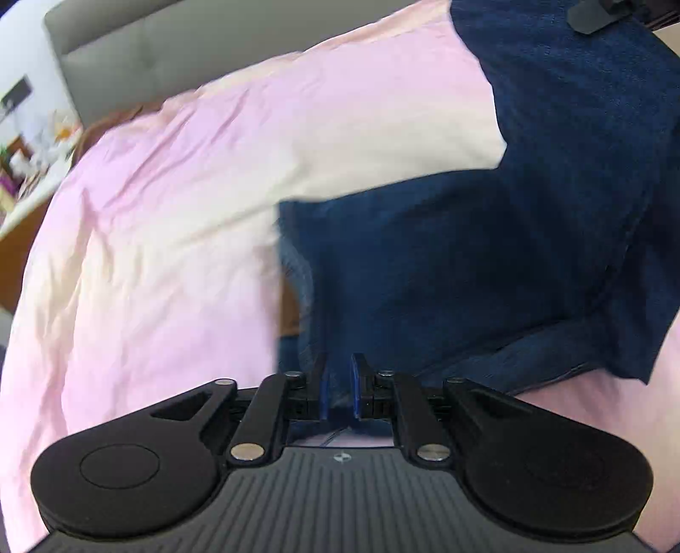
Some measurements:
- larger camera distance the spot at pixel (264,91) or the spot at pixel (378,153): spot at pixel (264,91)
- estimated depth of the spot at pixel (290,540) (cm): 3.9
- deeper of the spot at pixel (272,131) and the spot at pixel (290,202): spot at pixel (272,131)
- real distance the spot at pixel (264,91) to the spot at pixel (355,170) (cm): 27.9
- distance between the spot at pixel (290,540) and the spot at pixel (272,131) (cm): 41.2
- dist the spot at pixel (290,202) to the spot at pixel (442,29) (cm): 58.6
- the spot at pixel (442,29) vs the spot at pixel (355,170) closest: spot at pixel (355,170)
